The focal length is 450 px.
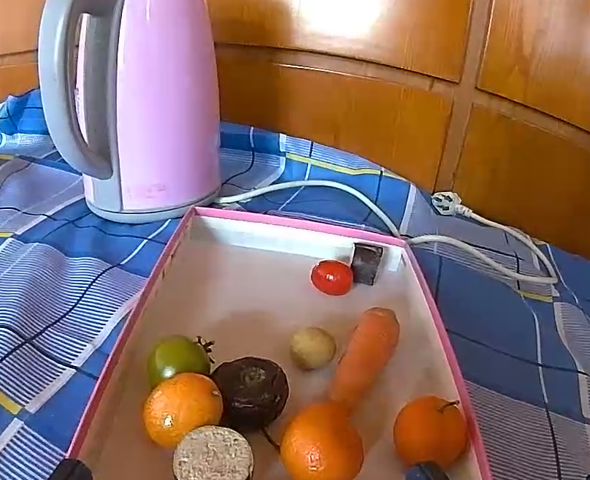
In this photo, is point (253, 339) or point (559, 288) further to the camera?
point (559, 288)

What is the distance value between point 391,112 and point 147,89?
1.005 ft

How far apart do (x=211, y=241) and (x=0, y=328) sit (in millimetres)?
187

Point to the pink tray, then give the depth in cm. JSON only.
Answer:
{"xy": [142, 314], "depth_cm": 25.4}

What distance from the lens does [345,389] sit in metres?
0.231

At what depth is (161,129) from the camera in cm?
38.0

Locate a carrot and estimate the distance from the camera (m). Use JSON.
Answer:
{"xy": [364, 353], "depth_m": 0.253}

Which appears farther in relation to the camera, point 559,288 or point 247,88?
point 247,88

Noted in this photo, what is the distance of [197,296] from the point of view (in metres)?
0.308

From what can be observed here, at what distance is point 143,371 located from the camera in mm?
229

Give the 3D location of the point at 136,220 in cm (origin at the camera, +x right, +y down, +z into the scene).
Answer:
(-14.7, -2.2, 40.5)

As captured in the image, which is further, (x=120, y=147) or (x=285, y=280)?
(x=120, y=147)

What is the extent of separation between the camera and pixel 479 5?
0.458m

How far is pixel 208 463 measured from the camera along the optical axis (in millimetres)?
164

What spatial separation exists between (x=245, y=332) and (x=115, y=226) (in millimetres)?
194

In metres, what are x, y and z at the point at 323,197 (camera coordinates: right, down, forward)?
(0.031, -0.047, 0.495)

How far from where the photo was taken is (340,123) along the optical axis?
563mm

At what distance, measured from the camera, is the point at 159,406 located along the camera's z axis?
0.183 metres

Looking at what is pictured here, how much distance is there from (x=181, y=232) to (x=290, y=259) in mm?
92
